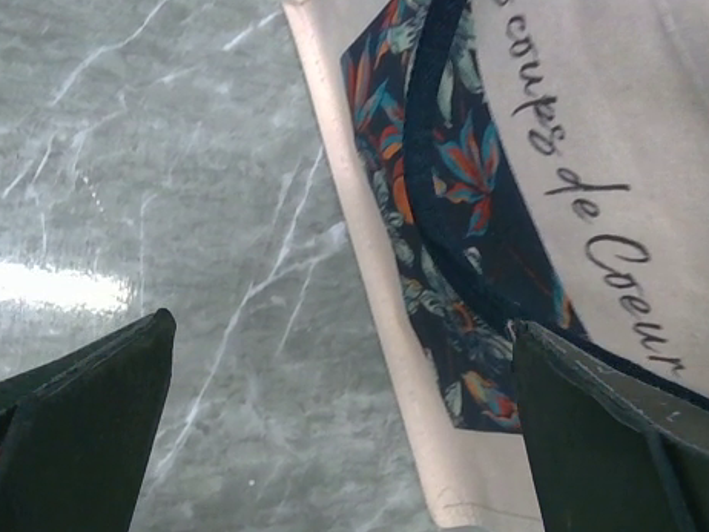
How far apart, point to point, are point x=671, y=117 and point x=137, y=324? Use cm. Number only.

14.3

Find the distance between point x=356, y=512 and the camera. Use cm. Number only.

33.9

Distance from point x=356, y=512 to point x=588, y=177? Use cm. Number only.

23.9

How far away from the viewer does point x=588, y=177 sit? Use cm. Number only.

18.3

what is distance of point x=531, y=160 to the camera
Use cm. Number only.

20.3

